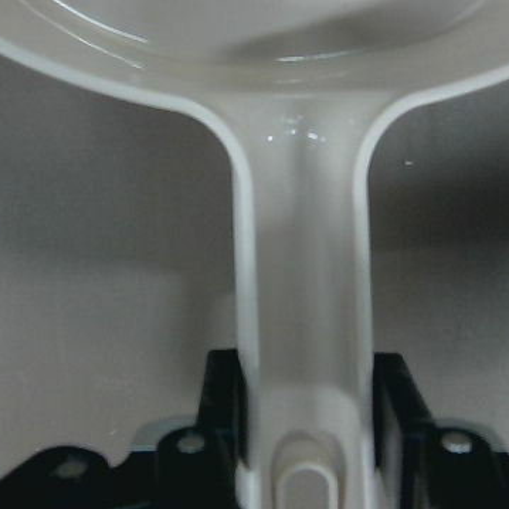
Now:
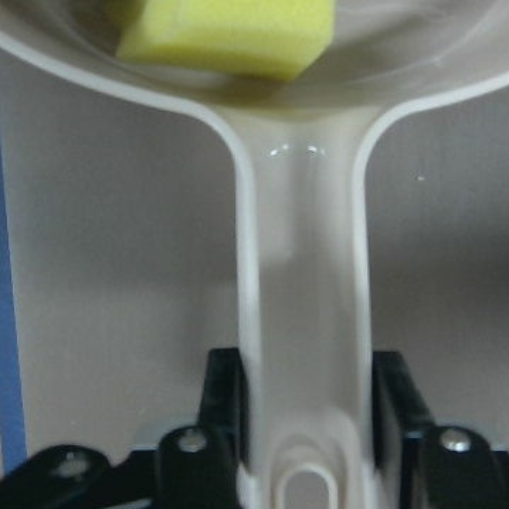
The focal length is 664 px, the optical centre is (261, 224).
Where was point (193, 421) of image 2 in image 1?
on the gripper
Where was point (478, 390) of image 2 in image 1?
[475, 384]
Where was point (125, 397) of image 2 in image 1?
[94, 408]
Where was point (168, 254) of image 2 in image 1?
[134, 252]
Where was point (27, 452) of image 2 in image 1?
out of view
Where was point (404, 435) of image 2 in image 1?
on the gripper
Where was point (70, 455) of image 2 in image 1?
on the gripper
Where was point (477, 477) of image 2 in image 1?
on the gripper
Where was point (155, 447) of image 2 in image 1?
on the gripper
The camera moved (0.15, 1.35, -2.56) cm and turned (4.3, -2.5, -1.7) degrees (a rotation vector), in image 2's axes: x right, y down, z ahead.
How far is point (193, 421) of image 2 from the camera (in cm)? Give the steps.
In image 1: it moves with the camera, so can't triangulate
Depth by eye ≈ 11.9 cm
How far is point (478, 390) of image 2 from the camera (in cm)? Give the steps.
In image 1: (475, 384)
Lens distortion: small
Without the rotation = (475, 384) rotated by (-4.3, 2.5, 1.7) degrees = (507, 448)
Parallax in y = 448 − 390 = 58 px
Pixels from centre = 448 − 224 = 224 px
Depth = (focal length × move down − pixels from centre × move ahead) ÷ parallax = (664 × 1.35 − 224 × (-2.56)) ÷ 58 = (896.4 − (-573.44)) ÷ 58 = 1469.84 ÷ 58 = 25.3 cm
